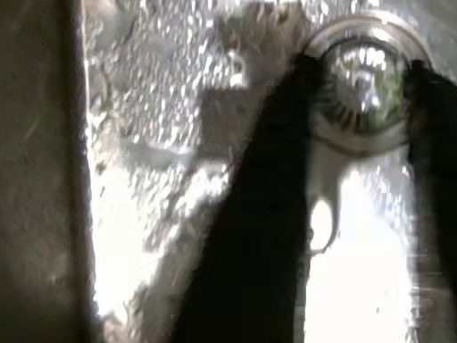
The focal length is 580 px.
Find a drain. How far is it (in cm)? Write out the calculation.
Pixel: (364, 46)
Edges: (363, 15), (377, 153)
Apparent size = √((377 − 363)² + (153 − 15)²) = 139 px
Physical size ≈ 11.5 cm
Depth = focal length × physical size / apparent size = 580 × 11.5 / 139 = 48.0 cm
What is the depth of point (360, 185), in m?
0.48
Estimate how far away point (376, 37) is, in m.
0.48
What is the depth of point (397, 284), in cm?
47.0
